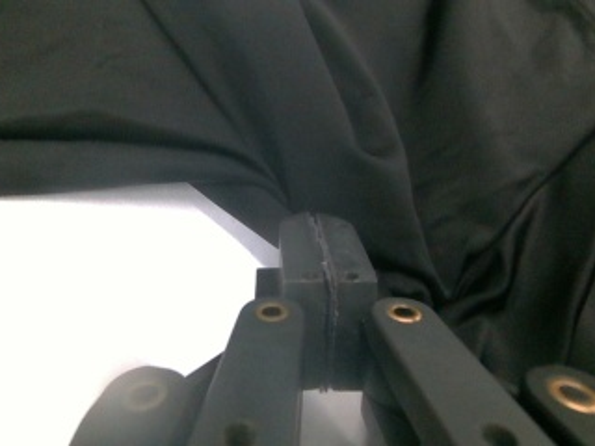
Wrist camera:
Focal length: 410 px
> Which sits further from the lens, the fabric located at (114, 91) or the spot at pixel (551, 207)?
spot at pixel (551, 207)
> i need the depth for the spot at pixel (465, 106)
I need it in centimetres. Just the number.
15.0
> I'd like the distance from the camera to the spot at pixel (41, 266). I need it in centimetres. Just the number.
11.1
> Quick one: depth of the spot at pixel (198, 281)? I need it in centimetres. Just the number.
11.0
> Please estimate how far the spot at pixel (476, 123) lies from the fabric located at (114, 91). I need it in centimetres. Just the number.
12.2
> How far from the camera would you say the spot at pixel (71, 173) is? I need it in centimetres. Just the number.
10.2
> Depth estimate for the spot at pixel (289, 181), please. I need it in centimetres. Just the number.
11.4
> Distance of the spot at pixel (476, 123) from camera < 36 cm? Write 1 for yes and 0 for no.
1
